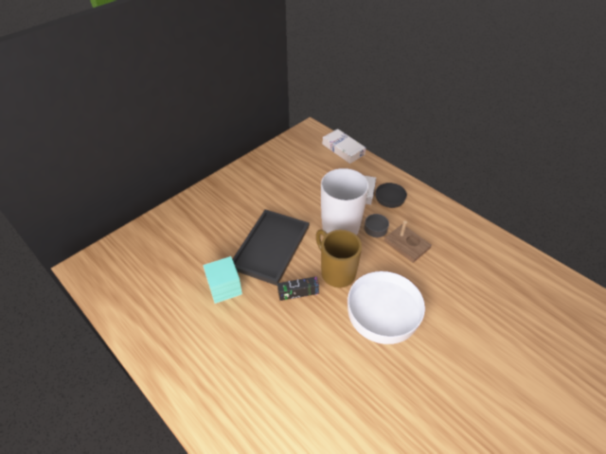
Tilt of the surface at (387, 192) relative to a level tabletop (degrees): 1
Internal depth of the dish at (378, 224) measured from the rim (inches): 0.6
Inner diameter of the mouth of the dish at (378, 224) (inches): 2.0
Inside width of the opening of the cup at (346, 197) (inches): 3.6
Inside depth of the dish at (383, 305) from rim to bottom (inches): 1.1
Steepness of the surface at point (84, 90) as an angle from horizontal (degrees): 90
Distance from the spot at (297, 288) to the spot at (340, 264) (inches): 3.8
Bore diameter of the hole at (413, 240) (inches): 1.2
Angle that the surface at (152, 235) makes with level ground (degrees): 0
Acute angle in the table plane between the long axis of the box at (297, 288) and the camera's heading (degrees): 78
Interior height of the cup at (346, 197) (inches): 4.9
